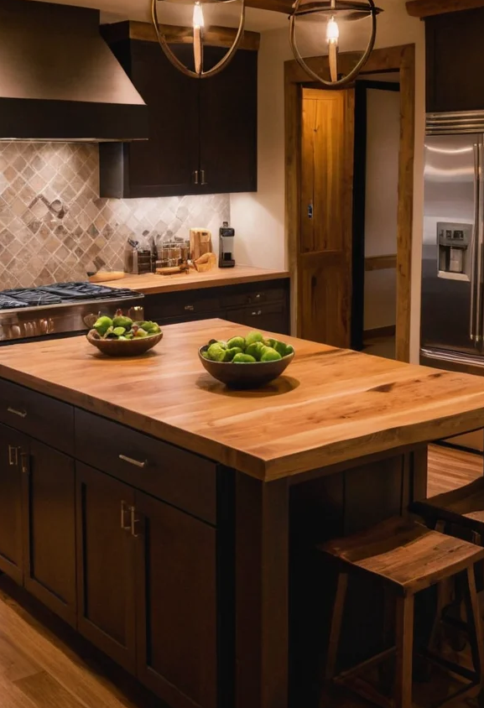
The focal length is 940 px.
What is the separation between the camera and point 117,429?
9.80 feet

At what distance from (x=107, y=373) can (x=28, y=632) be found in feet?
3.35

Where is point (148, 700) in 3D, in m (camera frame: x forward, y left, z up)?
(3.05, 0.30, -1.11)

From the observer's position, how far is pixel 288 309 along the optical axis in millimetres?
6802

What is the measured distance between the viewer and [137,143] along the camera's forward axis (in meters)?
6.00

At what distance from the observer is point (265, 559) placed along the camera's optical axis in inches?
97.5

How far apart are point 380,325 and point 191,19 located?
18.3 ft

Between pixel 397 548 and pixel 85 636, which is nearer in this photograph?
pixel 397 548

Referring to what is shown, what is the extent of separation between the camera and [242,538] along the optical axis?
2.53 meters

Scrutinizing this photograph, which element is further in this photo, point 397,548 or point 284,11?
point 284,11

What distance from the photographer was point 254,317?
6.56 m

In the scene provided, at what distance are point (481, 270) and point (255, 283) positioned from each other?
1.73 m

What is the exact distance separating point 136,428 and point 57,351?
3.55 feet

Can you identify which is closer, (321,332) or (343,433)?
(343,433)

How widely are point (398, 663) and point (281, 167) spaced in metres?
4.70

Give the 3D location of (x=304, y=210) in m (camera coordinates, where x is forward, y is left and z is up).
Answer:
(6.89, -0.46, 1.06)

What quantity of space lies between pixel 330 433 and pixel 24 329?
2.88 m

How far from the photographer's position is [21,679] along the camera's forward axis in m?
3.18

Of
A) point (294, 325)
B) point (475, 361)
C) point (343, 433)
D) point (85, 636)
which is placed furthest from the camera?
point (294, 325)

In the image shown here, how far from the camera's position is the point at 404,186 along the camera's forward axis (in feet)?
19.0

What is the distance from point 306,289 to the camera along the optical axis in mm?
7063

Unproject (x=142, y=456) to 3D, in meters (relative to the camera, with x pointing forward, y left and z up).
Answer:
(2.86, 0.30, -0.31)

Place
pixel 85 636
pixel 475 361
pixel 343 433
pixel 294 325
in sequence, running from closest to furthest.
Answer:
pixel 343 433
pixel 85 636
pixel 475 361
pixel 294 325
